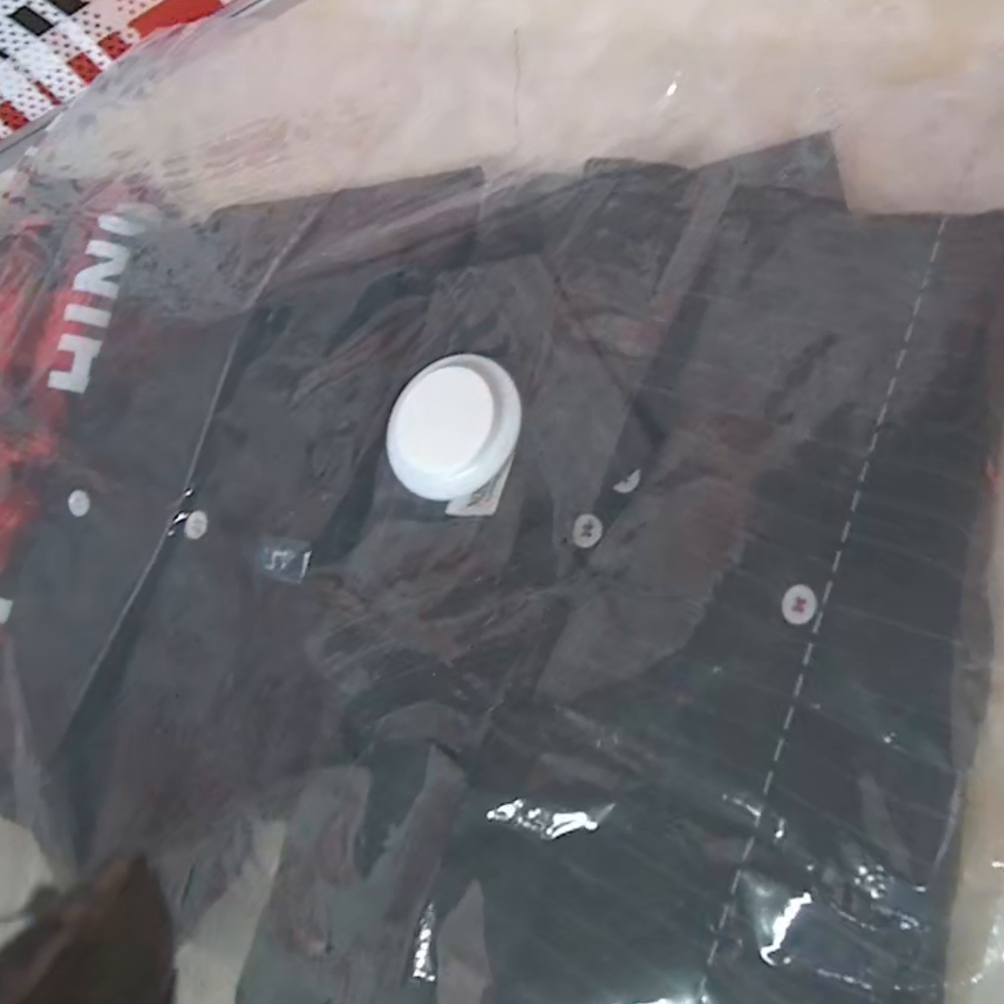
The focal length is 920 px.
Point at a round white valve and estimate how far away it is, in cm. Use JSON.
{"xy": [453, 426], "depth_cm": 35.8}
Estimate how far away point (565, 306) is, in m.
0.366
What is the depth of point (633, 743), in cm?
28.7
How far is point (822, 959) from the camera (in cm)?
25.0
